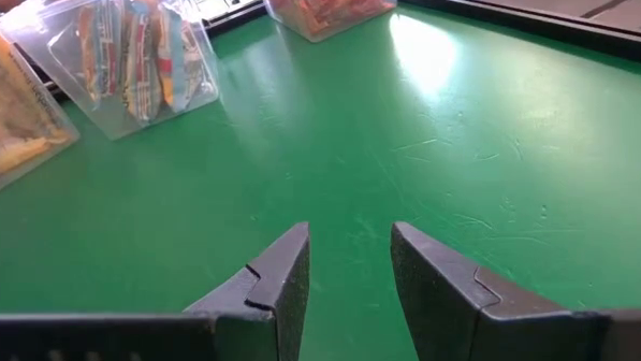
**Question:** How far off is point <346, 77> from whoever took this picture? In inches, please.
**Answer:** about 15.2 inches

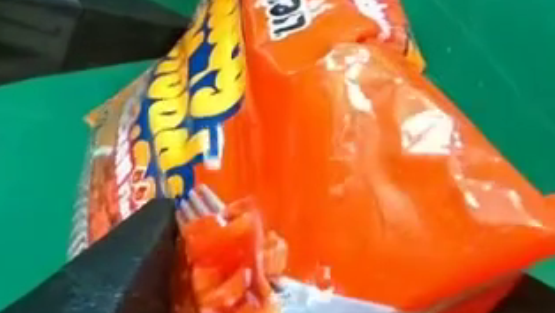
**Question:** How far off is point <439, 48> from whoever took this picture? In inches, please.
**Answer:** about 5.8 inches

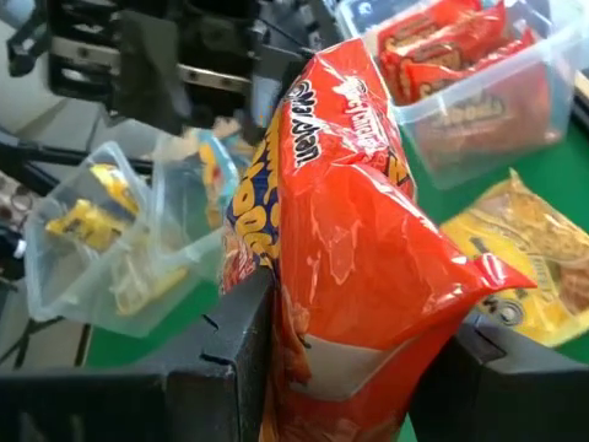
**Question:** How far off is point <243, 25> from whoever took this picture? In inches, please.
**Answer:** about 9.7 inches

